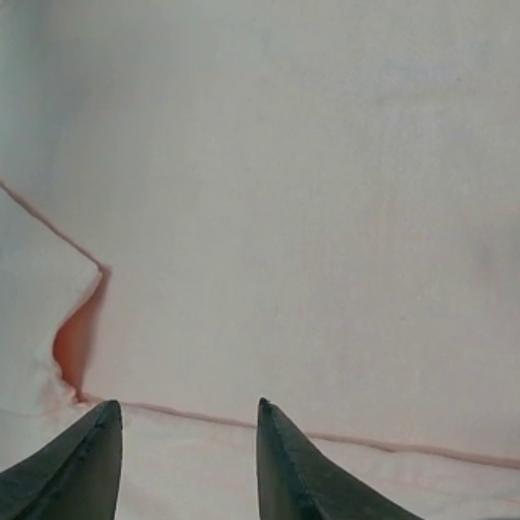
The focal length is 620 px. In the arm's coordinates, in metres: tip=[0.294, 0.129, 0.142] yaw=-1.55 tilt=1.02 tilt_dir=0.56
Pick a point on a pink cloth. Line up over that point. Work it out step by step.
Pink cloth: at (382, 200)
Spot straight below the gripper: (405, 372)
Offset right in the picture ~ -0.011 m
Offset up in the picture ~ 0.069 m
Picture right, in the arm's axes = (cos(yaw), sin(yaw)) = (cos(-1.55), sin(-1.55)) = (0.021, -1.000)
Picture up, in the arm's axes = (-sin(yaw), cos(yaw)) = (1.000, 0.021)
Move = offset right * picture right + offset up * picture up = -0.011 * (0.021, -1.000) + 0.069 * (1.000, 0.021) = (0.069, 0.012) m
Target = tip + move = (0.294, 0.129) + (0.069, 0.012) = (0.363, 0.141) m
Length of the move = sqrt(0.069**2 + 0.012**2) = 0.070 m
Lined up to begin with (within 0.02 m)? 0.070 >= 0.02, so no
